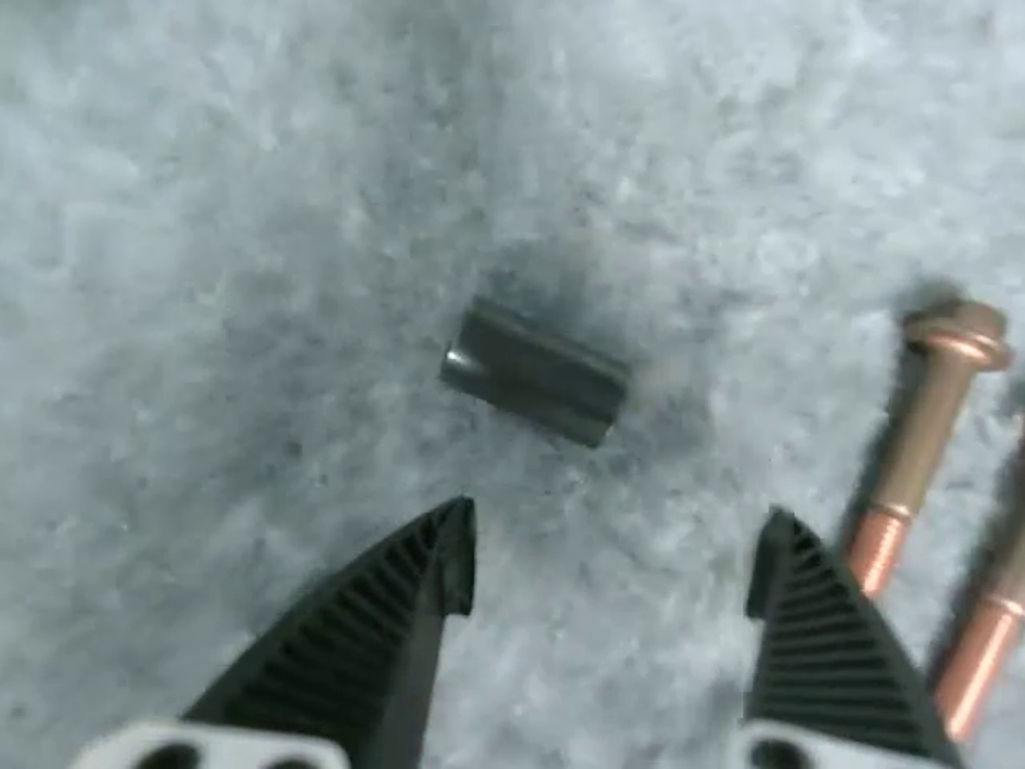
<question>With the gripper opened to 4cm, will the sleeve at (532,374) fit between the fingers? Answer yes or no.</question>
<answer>Yes.</answer>
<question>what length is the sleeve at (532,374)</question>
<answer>About 35mm, I think.</answer>
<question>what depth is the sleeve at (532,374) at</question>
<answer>About 137mm.</answer>
